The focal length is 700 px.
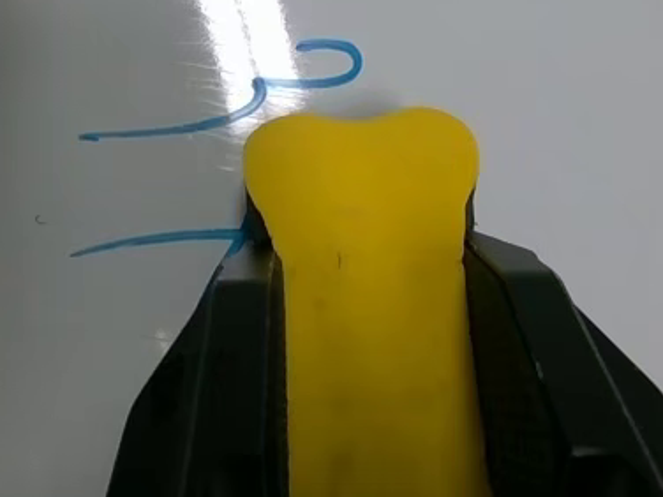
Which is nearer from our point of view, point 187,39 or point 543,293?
point 543,293

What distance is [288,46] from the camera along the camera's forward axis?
12.8 centimetres

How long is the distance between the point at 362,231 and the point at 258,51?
52 millimetres

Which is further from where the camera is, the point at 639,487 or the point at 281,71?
the point at 281,71

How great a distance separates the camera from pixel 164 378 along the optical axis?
0.07 meters

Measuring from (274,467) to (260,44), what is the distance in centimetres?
8.5

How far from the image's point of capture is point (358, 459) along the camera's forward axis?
0.269ft

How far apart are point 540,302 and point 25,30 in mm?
99

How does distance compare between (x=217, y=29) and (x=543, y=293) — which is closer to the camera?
(x=543, y=293)

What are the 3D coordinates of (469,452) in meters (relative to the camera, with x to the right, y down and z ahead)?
(0.016, 0.023, 0.083)

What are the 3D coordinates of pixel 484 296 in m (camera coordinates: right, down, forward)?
(0.018, 0.006, 0.085)

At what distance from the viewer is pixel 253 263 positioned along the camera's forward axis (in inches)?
3.52

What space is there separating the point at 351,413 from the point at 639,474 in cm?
3.2

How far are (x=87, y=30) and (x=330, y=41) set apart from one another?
0.147ft

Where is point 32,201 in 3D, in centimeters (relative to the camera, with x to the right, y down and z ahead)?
(-5.1, -0.8, 11.7)

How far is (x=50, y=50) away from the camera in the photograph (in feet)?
0.39

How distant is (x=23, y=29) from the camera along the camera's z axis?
11.9 cm

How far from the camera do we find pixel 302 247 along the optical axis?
0.09 metres

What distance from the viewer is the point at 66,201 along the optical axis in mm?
118

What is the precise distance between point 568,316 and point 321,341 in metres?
0.03

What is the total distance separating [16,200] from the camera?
0.383ft
